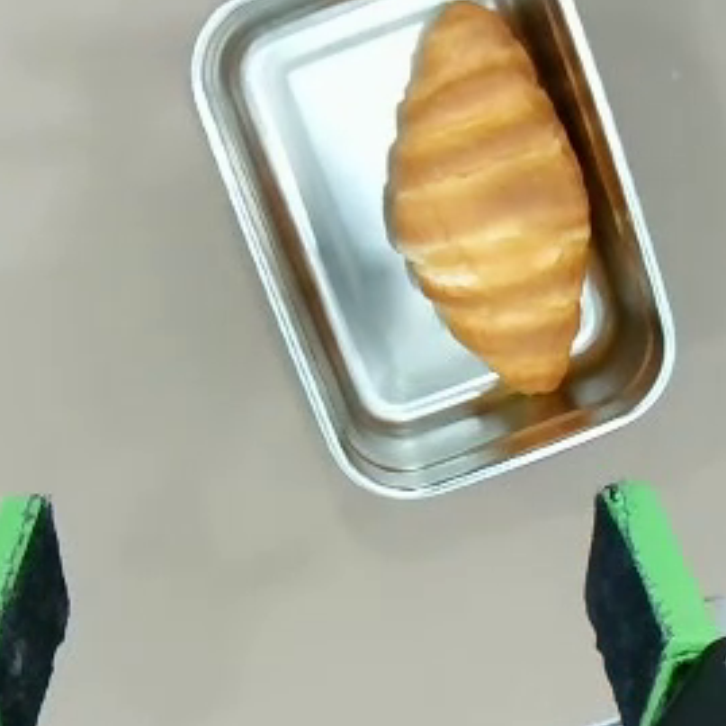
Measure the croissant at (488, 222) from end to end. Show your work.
Real size ≈ 12.7 cm
Edge pixels: (488, 12), (488, 365)
Size in the image = 365 − 12 = 353 px
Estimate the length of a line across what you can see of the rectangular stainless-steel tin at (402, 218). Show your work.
Real size ≈ 13.3 cm
Edge pixels: (260, 269), (619, 143)
Size in the image = √((619 − 260)² + (269 − 143)²) = 380 px
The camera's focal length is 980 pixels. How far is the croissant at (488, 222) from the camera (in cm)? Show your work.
Depth = focal length × real size / size in the image = 980 × 12.7 / 353 = 35.3 cm
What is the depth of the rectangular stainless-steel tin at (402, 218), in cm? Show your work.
Depth = focal length × real size / size in the image = 980 × 13.3 / 380 = 34.3 cm
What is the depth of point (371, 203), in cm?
37.2
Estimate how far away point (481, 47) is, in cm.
33.4
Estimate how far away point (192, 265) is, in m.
0.380
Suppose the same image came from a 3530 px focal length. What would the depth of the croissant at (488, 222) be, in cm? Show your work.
Depth = focal length × real size / size in the image = 3530 × 12.7 / 353 = 127.0 cm
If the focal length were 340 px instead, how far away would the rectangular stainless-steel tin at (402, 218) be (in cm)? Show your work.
Depth = focal length × real size / size in the image = 340 × 13.3 / 380 = 11.9 cm
